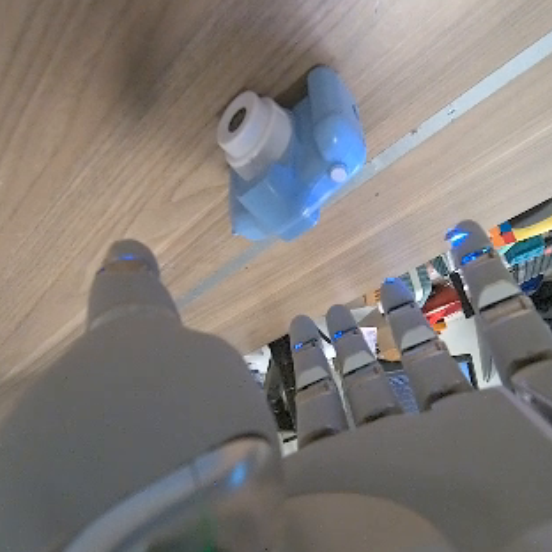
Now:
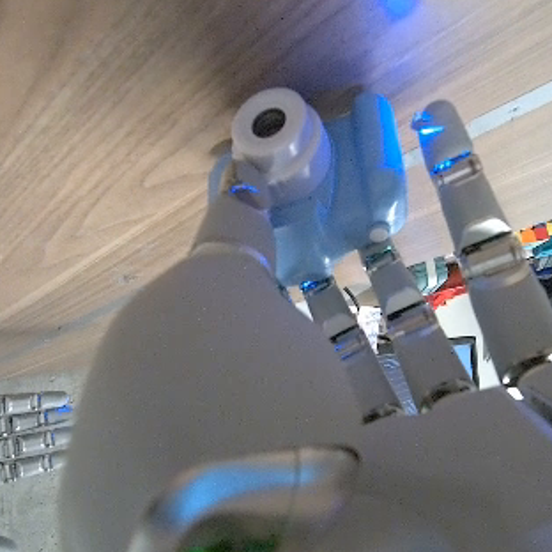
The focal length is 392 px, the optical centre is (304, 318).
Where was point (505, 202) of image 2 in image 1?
[463, 203]
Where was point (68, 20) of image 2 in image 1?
[136, 66]
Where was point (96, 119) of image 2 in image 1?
[144, 141]
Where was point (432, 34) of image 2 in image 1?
[379, 57]
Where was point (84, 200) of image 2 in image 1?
[124, 218]
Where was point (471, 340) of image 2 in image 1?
[469, 358]
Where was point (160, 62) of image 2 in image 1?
[192, 92]
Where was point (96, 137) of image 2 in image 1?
[142, 157]
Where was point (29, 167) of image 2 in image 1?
[89, 187]
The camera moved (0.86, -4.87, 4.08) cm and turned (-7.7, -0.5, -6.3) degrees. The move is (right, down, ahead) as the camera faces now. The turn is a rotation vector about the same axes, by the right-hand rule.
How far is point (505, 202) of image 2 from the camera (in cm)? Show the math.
Match in image 1: (463, 203)
Lens distortion: small, but non-square pixels can throw off triangulation
Depth: about 33.0 cm
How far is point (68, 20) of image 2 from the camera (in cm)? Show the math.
Match in image 1: (136, 66)
Lens distortion: small, but non-square pixels can throw off triangulation
Depth: about 10.8 cm
